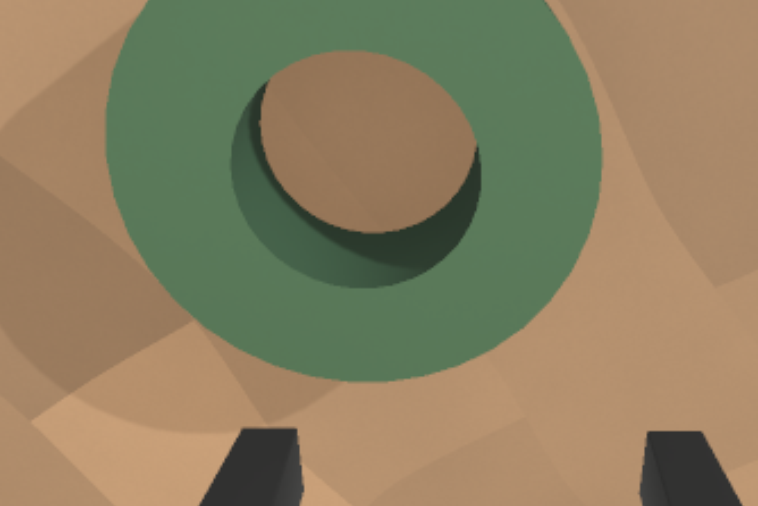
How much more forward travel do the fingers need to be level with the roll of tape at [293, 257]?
0.9 in
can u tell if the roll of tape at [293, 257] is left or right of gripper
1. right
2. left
2.
